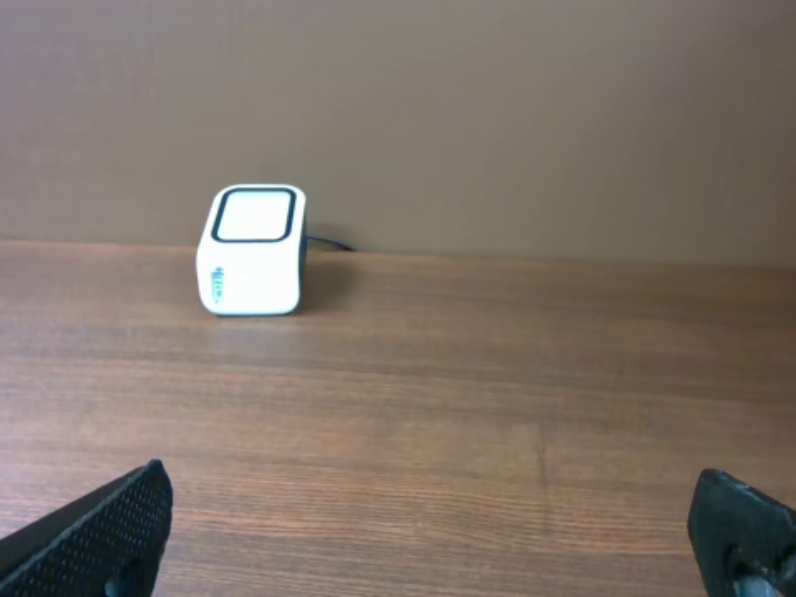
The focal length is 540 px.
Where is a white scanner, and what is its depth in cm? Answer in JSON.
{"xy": [254, 241], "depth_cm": 48.5}
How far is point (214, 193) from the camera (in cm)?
61.1
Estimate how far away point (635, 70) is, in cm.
53.5
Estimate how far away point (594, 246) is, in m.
0.63
